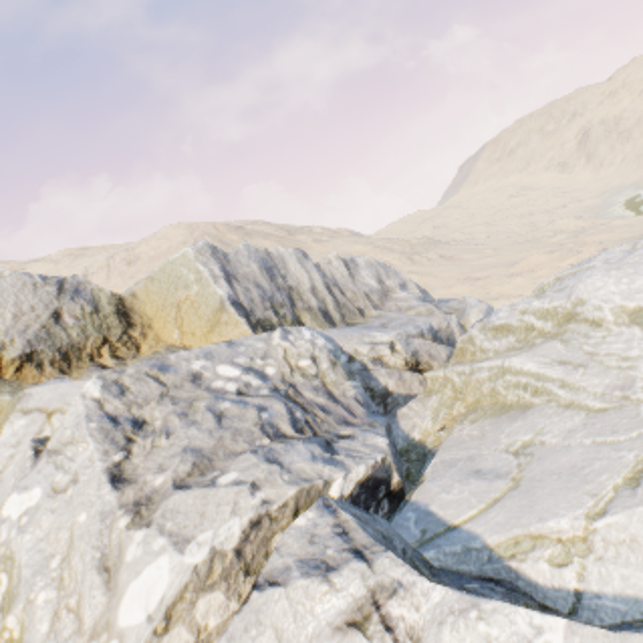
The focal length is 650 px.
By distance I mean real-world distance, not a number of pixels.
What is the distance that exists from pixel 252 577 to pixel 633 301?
7875 mm

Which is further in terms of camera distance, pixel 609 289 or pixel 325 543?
pixel 609 289

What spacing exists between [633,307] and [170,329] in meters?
14.4

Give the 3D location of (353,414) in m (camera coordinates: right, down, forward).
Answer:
(0.77, 1.87, 14.26)

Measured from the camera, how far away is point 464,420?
46.2 feet

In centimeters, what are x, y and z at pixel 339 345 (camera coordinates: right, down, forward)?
(54, 53, 1681)

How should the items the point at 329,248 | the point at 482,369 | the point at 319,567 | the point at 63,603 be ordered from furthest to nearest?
the point at 329,248 → the point at 482,369 → the point at 63,603 → the point at 319,567

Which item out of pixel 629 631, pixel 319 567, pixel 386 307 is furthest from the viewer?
pixel 386 307

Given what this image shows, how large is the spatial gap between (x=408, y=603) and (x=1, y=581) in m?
6.28

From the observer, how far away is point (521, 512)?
8.74m

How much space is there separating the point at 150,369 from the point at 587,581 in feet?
27.2

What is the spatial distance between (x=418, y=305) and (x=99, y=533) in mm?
18858

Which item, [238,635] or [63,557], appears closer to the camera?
[238,635]

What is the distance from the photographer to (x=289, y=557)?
7.36 m

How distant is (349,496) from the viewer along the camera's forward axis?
34.8 ft

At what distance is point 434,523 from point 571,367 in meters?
3.84

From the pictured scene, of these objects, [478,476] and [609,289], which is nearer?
[478,476]

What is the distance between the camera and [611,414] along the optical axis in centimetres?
972

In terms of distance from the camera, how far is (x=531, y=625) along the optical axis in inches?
215

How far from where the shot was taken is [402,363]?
704 inches

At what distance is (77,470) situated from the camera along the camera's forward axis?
10244 millimetres

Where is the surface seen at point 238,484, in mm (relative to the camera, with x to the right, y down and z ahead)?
(-1003, 2049, 9221)

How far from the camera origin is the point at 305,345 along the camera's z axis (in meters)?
15.6
